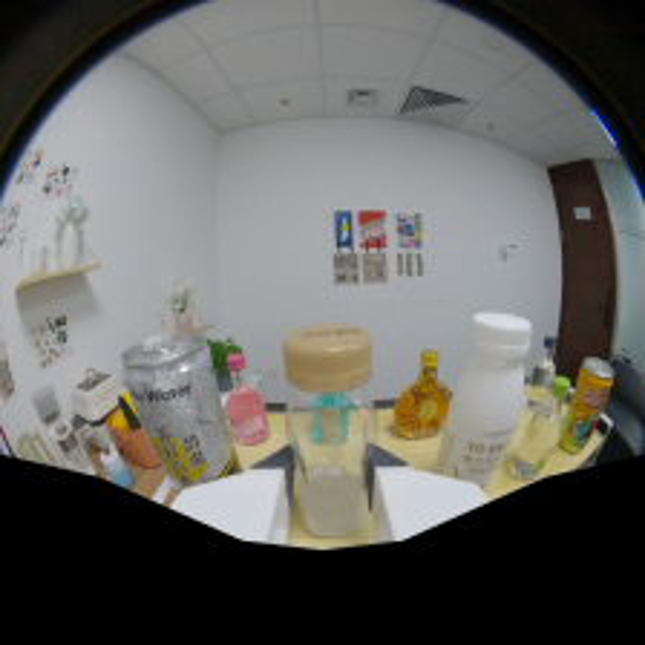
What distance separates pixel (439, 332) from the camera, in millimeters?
1983mm.

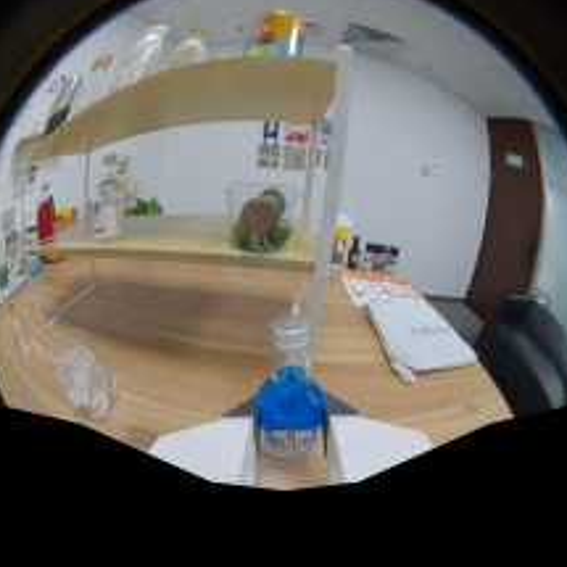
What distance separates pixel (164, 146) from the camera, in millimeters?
1673mm.

